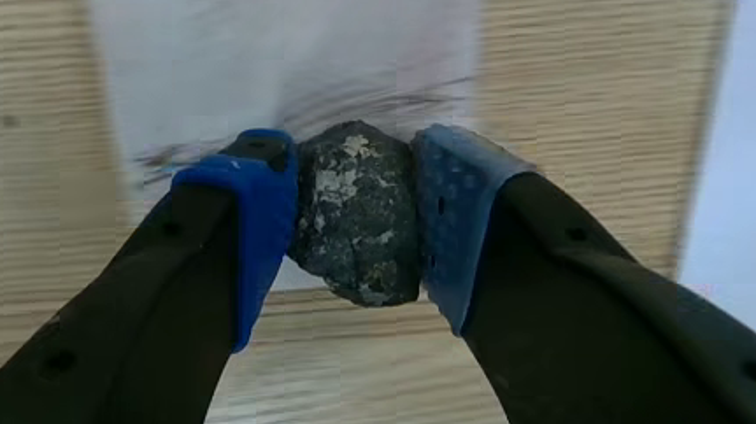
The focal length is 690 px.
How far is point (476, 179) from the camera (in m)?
0.108
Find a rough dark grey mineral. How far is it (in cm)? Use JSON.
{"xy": [356, 223], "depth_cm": 12.4}
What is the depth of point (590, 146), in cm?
13.0
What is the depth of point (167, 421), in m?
0.090
